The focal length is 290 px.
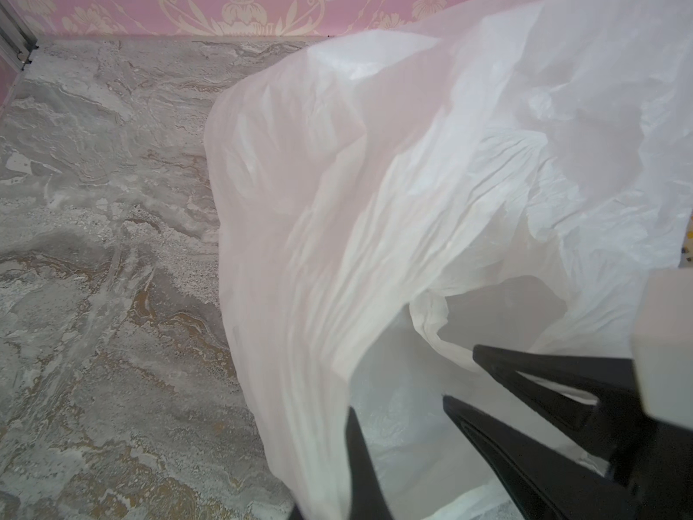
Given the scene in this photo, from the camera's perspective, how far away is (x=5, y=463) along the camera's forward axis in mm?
211

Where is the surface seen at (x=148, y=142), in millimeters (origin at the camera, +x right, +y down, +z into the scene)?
(-230, -128, 333)

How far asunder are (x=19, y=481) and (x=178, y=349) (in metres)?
0.127

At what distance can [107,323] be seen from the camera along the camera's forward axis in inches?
9.99

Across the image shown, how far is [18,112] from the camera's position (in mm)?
335

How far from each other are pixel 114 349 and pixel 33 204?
181mm

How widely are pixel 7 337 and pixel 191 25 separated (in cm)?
43.4

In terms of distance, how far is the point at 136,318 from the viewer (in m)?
0.257

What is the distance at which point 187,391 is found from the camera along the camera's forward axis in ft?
0.784

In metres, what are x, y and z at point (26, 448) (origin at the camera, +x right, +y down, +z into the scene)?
(-0.239, 0.132, 0.215)

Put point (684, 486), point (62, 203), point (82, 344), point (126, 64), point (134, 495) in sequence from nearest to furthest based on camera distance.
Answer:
point (684, 486) < point (134, 495) < point (82, 344) < point (62, 203) < point (126, 64)

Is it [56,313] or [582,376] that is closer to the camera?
[582,376]

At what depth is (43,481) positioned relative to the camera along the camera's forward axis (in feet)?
0.685

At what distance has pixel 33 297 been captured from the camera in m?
0.257

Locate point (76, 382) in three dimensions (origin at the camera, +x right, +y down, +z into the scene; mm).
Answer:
(-220, 93, 234)

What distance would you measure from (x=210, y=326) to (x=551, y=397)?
9.94 inches

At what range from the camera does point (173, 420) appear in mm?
230

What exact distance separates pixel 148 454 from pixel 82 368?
8.9 centimetres

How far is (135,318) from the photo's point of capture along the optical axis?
0.845 feet

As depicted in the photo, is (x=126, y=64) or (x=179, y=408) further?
(x=126, y=64)

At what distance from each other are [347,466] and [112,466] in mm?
249

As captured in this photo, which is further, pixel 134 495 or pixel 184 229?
pixel 184 229

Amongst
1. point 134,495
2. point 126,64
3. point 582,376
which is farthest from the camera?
point 126,64
